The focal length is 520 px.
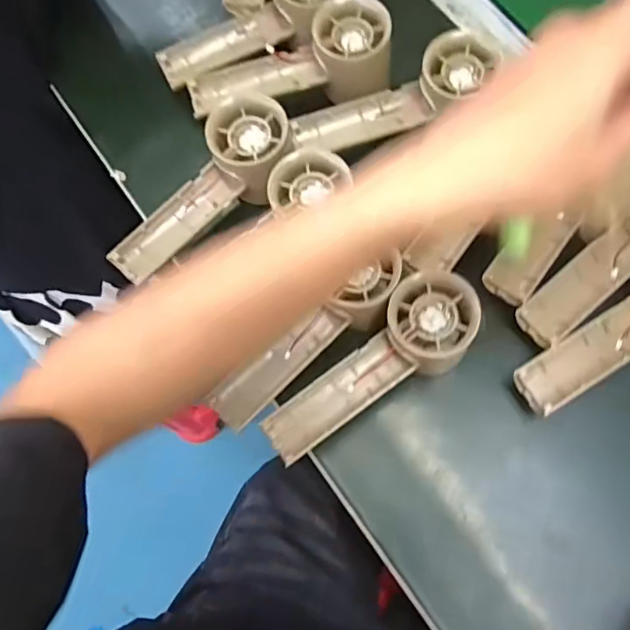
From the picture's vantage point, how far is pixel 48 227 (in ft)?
1.844

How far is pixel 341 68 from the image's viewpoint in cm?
41.2

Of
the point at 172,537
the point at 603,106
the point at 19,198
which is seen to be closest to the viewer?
the point at 603,106

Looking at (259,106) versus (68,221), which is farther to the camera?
(68,221)

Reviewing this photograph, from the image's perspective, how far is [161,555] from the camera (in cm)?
115.0

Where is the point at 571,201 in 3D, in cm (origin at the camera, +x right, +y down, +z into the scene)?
(10.9, -4.8, 21.7)

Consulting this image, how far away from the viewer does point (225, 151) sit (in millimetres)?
390

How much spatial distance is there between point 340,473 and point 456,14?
39.3 cm

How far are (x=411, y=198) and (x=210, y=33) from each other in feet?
1.061

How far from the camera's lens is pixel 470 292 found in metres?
0.321

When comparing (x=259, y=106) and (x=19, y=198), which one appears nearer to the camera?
(x=259, y=106)

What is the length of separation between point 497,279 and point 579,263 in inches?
2.27

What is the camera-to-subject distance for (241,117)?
1.301 feet

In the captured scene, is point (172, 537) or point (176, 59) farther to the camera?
point (172, 537)

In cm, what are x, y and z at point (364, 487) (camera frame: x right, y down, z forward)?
(3.5, 11.9, 34.8)

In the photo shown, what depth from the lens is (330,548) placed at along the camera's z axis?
49.8 cm

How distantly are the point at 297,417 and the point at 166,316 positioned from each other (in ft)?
0.393

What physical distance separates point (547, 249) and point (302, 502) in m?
0.354

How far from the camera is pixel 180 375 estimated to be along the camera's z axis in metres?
0.287

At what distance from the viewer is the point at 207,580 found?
1.692ft

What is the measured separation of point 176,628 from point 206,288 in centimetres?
30.1

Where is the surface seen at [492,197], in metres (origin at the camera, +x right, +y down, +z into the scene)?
(0.073, -0.047, 0.212)

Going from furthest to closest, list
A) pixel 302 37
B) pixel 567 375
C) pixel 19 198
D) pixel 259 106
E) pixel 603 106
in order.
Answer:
pixel 19 198, pixel 302 37, pixel 259 106, pixel 567 375, pixel 603 106
